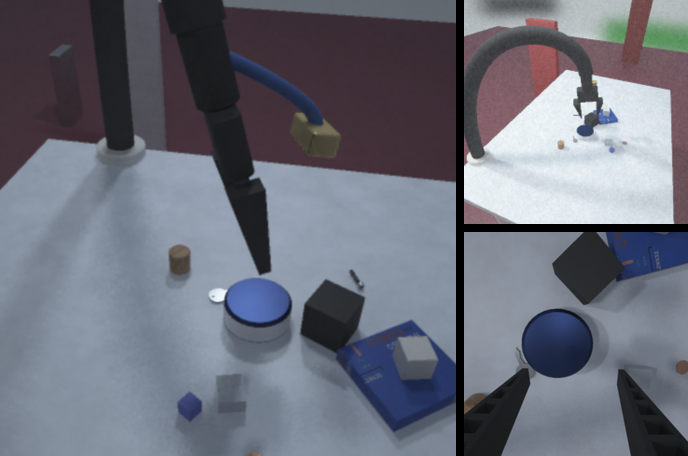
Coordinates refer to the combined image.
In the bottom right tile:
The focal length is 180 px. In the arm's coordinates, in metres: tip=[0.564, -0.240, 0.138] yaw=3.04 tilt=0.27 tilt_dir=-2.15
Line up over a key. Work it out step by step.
Key: pixel (523, 364)
Where the gripper would land: (570, 351)
Offset right in the picture: about -0.062 m
Offset up in the picture: about -0.023 m
Picture right, in the arm's axes = (cos(yaw), sin(yaw)) = (cos(3.04), sin(3.04)) = (-0.995, 0.101)
Picture up, in the arm's axes = (-sin(yaw), cos(yaw)) = (-0.101, -0.995)
Move = offset right * picture right + offset up * picture up = -0.062 * (-0.995, 0.101) + (-0.023) * (-0.101, -0.995) = (0.064, 0.017) m
Goal = tip + move = (0.564, -0.240) + (0.064, 0.017) = (0.628, -0.223) m
Distance to move = sqrt(0.064^2 + 0.017^2) = 0.066 m
Lined up already (within 0.02 m)? 0.066 >= 0.02, so no
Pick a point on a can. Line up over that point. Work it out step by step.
Can: pixel (556, 343)
Where the gripper would land: (570, 351)
Offset right in the picture: about -0.015 m
Offset up in the picture: about 0.011 m
Picture right, in the arm's axes = (cos(yaw), sin(yaw)) = (cos(3.04), sin(3.04)) = (-0.995, 0.101)
Picture up, in the arm's axes = (-sin(yaw), cos(yaw)) = (-0.101, -0.995)
Move = offset right * picture right + offset up * picture up = -0.015 * (-0.995, 0.101) + 0.011 * (-0.101, -0.995) = (0.014, -0.012) m
Goal = tip + move = (0.564, -0.240) + (0.014, -0.012) = (0.578, -0.252) m
Distance to move = sqrt(0.014^2 + (-0.012)^2) = 0.018 m
Lined up already (within 0.02 m)? 0.018 < 0.02, so yes
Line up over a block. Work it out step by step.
Block: pixel (587, 267)
Where the gripper would land: (570, 351)
Offset right in the picture: about 0.018 m
Offset up in the picture: about 0.092 m
Picture right, in the arm's axes = (cos(yaw), sin(yaw)) = (cos(3.04), sin(3.04)) = (-0.995, 0.101)
Picture up, in the arm's axes = (-sin(yaw), cos(yaw)) = (-0.101, -0.995)
Move = offset right * picture right + offset up * picture up = 0.018 * (-0.995, 0.101) + 0.092 * (-0.101, -0.995) = (-0.027, -0.090) m
Goal = tip + move = (0.564, -0.240) + (-0.027, -0.090) = (0.537, -0.330) m
Distance to move = sqrt((-0.027)^2 + (-0.090)^2) = 0.094 m
Lined up already (within 0.02 m)? 0.094 >= 0.02, so no
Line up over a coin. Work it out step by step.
Coin: pixel (682, 367)
Where the gripper would land: (570, 351)
Offset right in the picture: about 0.174 m
Offset up in the picture: about -0.036 m
Picture right, in the arm's axes = (cos(yaw), sin(yaw)) = (cos(3.04), sin(3.04)) = (-0.995, 0.101)
Picture up, in the arm's axes = (-sin(yaw), cos(yaw)) = (-0.101, -0.995)
Move = offset right * picture right + offset up * picture up = 0.174 * (-0.995, 0.101) + (-0.036) * (-0.101, -0.995) = (-0.169, 0.053) m
Goal = tip + move = (0.564, -0.240) + (-0.169, 0.053) = (0.395, -0.187) m
Distance to move = sqrt((-0.169)^2 + 0.053^2) = 0.177 m
Lined up already (within 0.02 m)? 0.177 >= 0.02, so no
